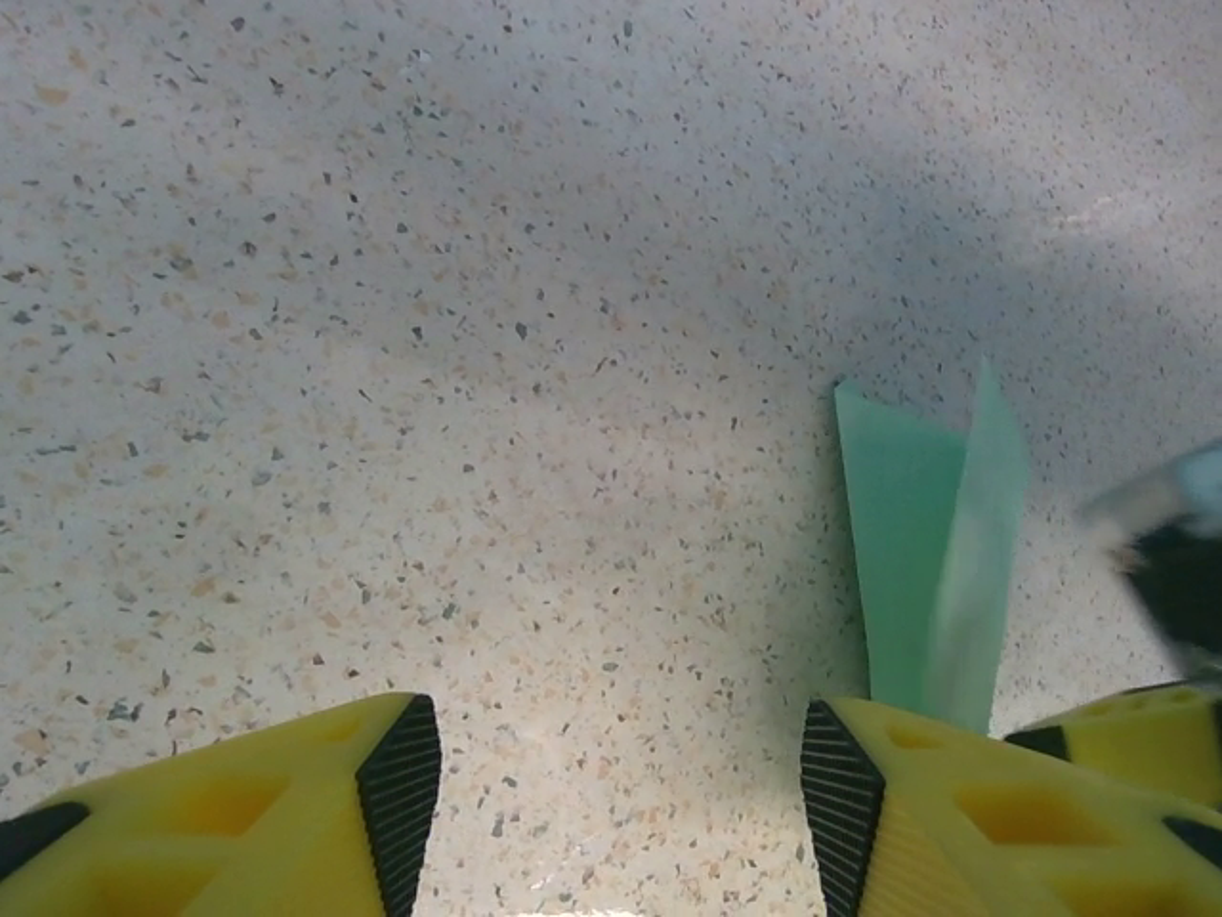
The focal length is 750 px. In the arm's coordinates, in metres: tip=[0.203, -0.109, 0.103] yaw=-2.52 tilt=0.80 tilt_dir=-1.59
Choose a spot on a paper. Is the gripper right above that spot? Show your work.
Paper: pixel (936, 495)
Where the gripper would land: (410, 651)
Offset right in the picture ≈ 0.191 m
Offset up in the picture ≈ 0.047 m
Picture right, in the arm's axes = (cos(yaw), sin(yaw)) = (cos(-2.52), sin(-2.52)) = (-0.813, -0.582)
Picture up, in the arm's axes = (-sin(yaw), cos(yaw)) = (0.582, -0.813)
Move = offset right · picture right + offset up · picture up = 0.191 · (-0.813, -0.582) + 0.047 · (0.582, -0.813) = (-0.128, -0.149) m
Target = tip + move = (0.203, -0.109) + (-0.128, -0.149) = (0.075, -0.258) m
Length of the move = √((-0.128)² + (-0.149)²) = 0.196 m
Lined up (within 0.02 m)? 0.196 ≥ 0.02, so no
